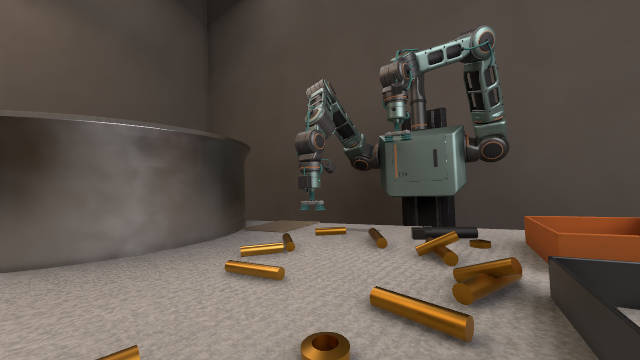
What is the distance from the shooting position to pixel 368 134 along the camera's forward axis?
162.4 cm

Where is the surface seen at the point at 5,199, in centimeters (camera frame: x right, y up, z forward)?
(-54.1, -3.4, 44.8)

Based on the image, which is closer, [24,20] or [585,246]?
[585,246]

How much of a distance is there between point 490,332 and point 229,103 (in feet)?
7.615

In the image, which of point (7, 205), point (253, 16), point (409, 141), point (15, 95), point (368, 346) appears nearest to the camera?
point (368, 346)

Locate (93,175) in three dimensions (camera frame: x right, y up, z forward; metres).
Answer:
(-0.435, 0.009, 0.500)

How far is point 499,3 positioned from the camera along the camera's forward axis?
4.285 feet

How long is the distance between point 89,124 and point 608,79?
181.7 centimetres

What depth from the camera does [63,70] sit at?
147.0 centimetres

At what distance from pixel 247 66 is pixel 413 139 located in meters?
1.631

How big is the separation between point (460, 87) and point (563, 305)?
1399 millimetres

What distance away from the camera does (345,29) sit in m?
1.704

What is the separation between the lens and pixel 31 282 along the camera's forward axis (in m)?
0.388

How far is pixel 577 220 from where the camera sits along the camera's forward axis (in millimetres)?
478

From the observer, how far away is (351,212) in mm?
1673

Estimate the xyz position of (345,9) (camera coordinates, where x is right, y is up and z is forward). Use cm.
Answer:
(16.7, 111.8, 170.5)

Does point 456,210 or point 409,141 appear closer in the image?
point 409,141

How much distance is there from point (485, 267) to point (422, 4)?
1665 mm

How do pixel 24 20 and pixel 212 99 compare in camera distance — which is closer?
pixel 24 20

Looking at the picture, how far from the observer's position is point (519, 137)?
126.3cm

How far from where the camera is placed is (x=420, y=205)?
1.203m

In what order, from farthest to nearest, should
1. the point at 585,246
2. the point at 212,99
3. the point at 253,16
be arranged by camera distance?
the point at 212,99, the point at 253,16, the point at 585,246

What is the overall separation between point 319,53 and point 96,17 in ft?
4.610
